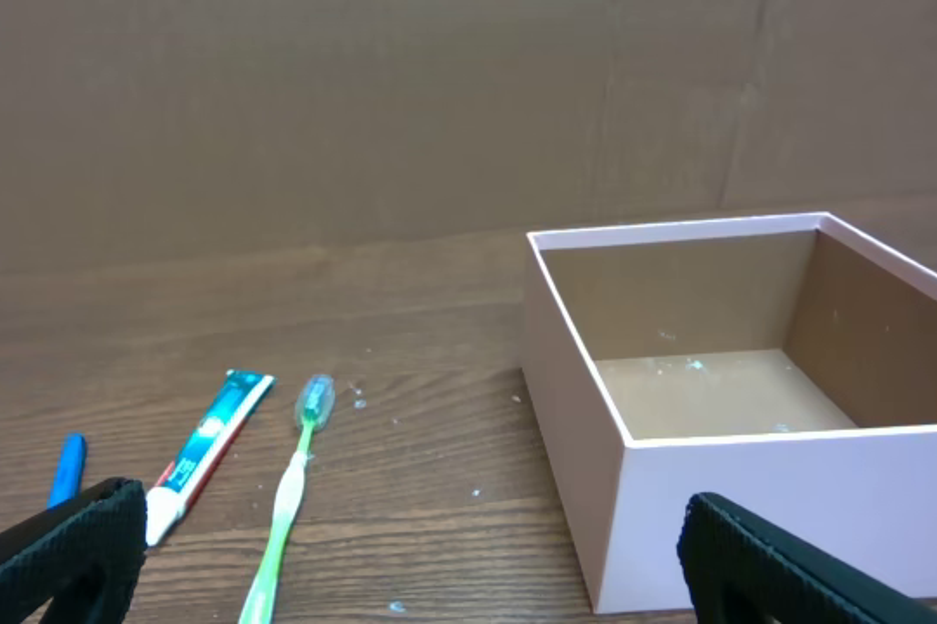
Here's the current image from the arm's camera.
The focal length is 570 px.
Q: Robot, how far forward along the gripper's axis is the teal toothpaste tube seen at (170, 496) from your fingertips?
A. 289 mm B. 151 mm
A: B
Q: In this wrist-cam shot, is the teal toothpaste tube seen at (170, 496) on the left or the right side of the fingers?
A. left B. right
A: A
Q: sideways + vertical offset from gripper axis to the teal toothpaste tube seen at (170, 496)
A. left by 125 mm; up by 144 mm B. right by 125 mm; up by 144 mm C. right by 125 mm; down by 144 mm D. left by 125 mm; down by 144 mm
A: D
